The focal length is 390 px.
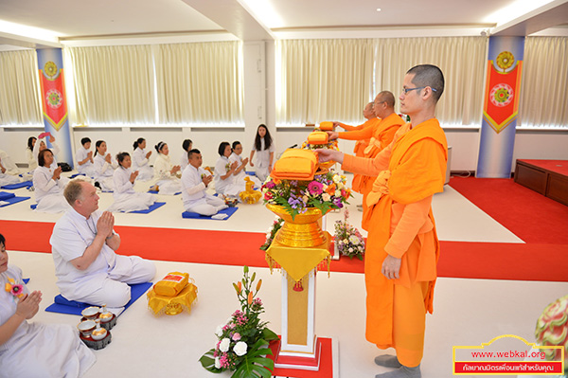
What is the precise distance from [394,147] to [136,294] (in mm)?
2587

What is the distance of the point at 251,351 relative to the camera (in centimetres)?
246

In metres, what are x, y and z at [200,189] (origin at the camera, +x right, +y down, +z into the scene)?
(-1.27, 0.01, 5.99)

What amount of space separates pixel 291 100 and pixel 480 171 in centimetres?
474

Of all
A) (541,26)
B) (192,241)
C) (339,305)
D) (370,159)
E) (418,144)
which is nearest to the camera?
(418,144)

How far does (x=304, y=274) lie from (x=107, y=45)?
1028 cm

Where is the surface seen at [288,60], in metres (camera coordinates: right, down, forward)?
(0.10, -3.09, 9.46)

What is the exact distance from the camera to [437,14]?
7.78m

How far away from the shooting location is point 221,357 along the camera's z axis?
7.90ft

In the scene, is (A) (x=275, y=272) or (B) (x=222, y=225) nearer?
(A) (x=275, y=272)

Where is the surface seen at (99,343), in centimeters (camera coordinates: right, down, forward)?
(-128, 108, 275)

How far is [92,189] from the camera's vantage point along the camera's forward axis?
10.3ft

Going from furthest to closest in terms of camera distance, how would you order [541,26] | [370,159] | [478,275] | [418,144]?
1. [541,26]
2. [478,275]
3. [370,159]
4. [418,144]

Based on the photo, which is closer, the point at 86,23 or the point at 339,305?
the point at 339,305

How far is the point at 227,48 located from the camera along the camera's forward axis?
9.73 m

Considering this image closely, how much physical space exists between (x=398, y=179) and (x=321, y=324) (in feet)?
4.99

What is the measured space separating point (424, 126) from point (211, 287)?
2.47 metres

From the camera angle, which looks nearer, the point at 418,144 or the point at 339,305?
the point at 418,144

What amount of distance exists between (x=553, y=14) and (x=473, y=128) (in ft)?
9.63

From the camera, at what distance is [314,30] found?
9.21 meters

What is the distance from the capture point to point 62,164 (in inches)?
400

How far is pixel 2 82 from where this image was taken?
11211 millimetres

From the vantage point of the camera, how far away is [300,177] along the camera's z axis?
82.7 inches
